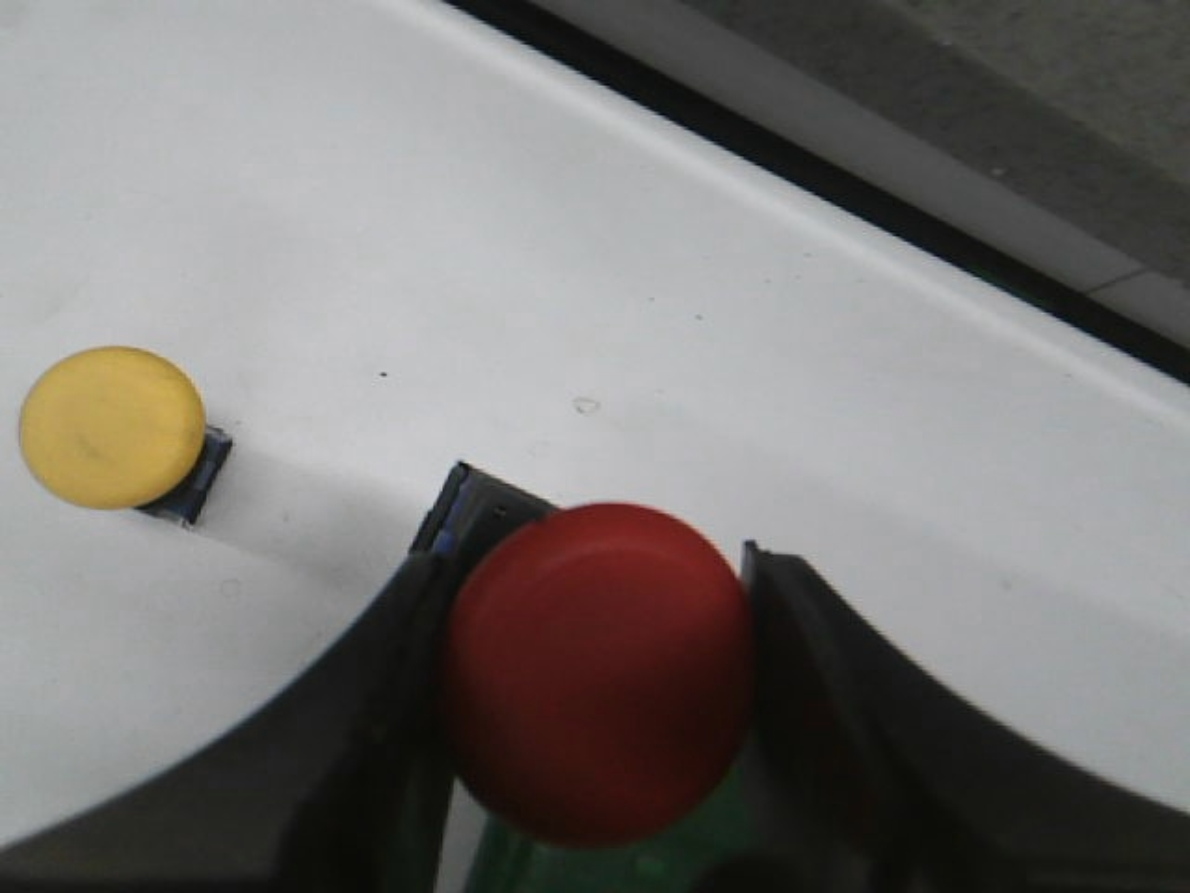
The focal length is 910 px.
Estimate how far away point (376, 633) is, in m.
0.09
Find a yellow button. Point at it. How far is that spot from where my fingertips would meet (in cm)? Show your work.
Where the fingertips would meet: at (593, 669), depth ≈ 11.6 cm
Yellow button: at (114, 423), depth ≈ 20.9 cm
Forward = object depth - fingertip depth = 20.9 - 11.6 = 9.3 cm
Right of the fingertips ≈ -10.8 cm
Down from the fingertips ≈ -3.0 cm
Straight-line distance = √(forward² + right² + down²) = √(9.3² + (-10.8)² + (-3.0)²) = 14.6 cm
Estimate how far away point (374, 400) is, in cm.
30.0
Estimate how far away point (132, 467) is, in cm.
20.8
